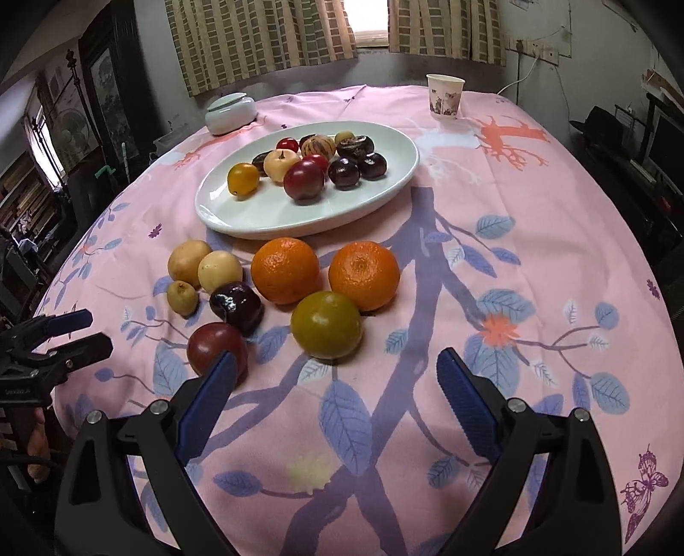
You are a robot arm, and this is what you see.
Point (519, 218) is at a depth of 7.9 inches.
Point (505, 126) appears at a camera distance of 13.2 inches.
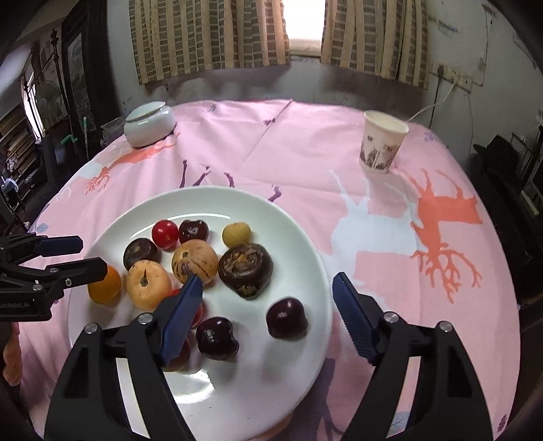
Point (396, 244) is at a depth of 7.7 inches.
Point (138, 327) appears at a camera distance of 2.5 inches.
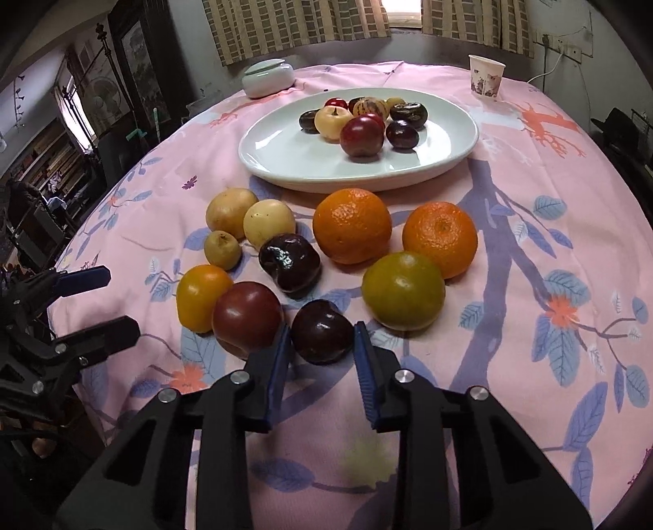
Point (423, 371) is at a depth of 4.3 inches.
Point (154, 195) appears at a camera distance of 11.6 inches.
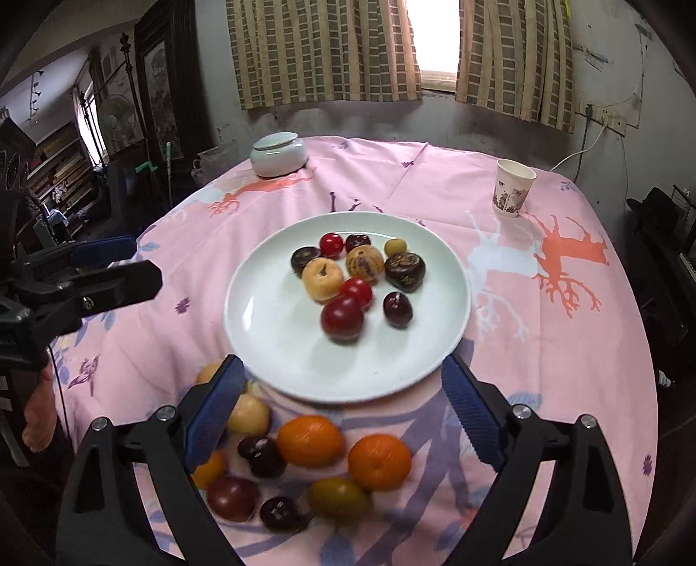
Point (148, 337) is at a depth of 10.9 inches.
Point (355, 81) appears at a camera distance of 31.2 inches.
